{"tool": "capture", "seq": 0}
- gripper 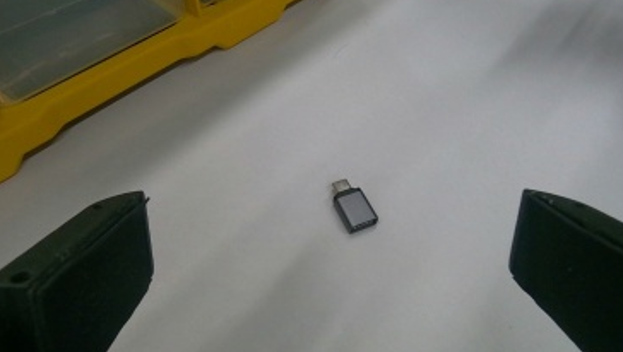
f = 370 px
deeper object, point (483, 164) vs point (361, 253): Point (483, 164)
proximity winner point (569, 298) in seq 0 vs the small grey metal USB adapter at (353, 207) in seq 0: Point (569, 298) in seq 0
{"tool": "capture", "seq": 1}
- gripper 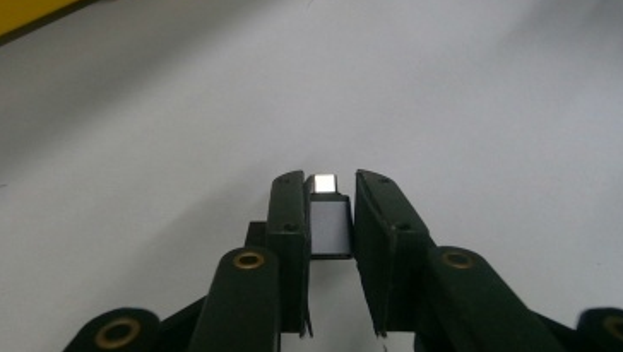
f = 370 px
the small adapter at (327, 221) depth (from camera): 9.3 cm
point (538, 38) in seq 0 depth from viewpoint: 26.5 cm
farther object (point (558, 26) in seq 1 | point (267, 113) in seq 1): Point (558, 26) in seq 1
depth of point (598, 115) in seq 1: 17.4 cm
